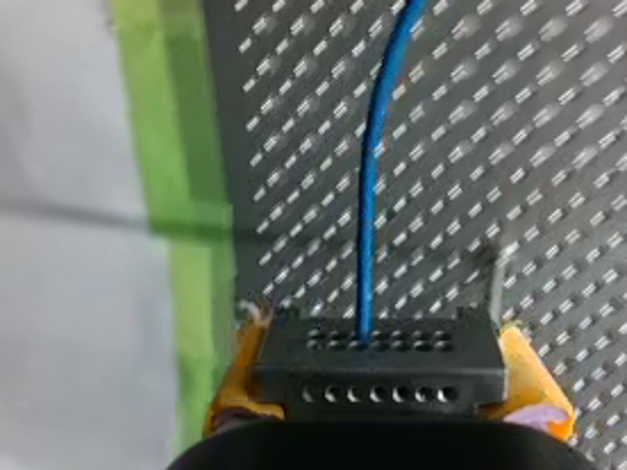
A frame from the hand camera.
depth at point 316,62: 347 mm.
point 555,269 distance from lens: 348 mm.
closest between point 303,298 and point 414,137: Point 414,137.
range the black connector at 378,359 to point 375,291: 278 mm.
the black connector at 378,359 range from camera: 109 mm.
